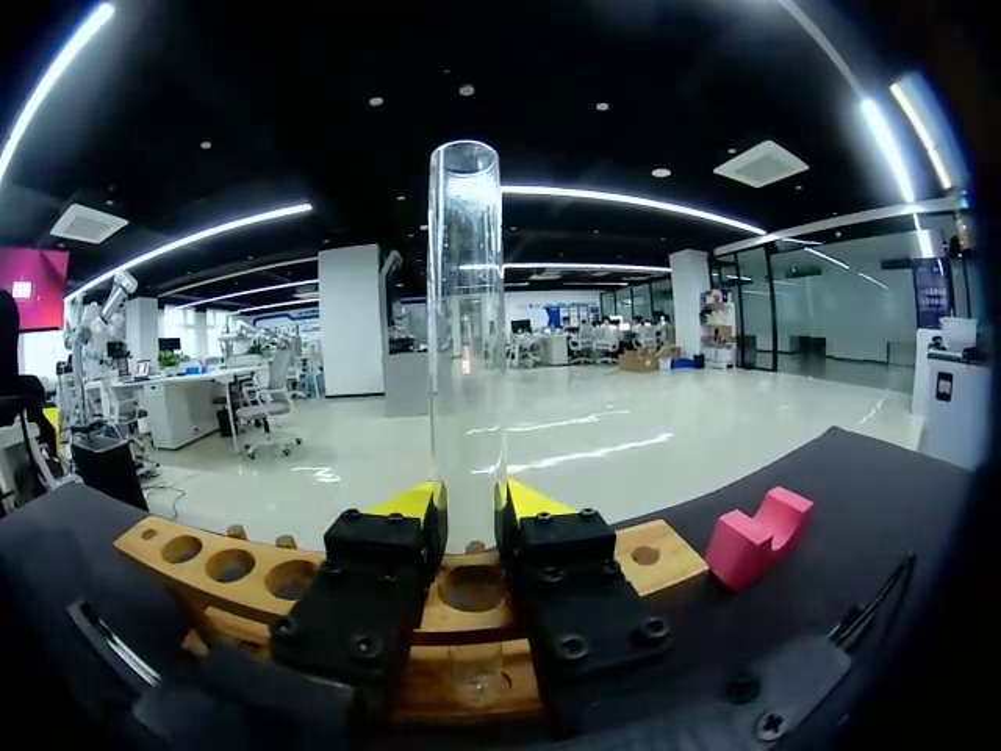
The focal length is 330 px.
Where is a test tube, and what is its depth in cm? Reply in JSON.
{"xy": [466, 359], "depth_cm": 9.4}
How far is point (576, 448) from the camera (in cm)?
258.5
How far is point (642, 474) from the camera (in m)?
2.00
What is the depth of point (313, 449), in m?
2.62
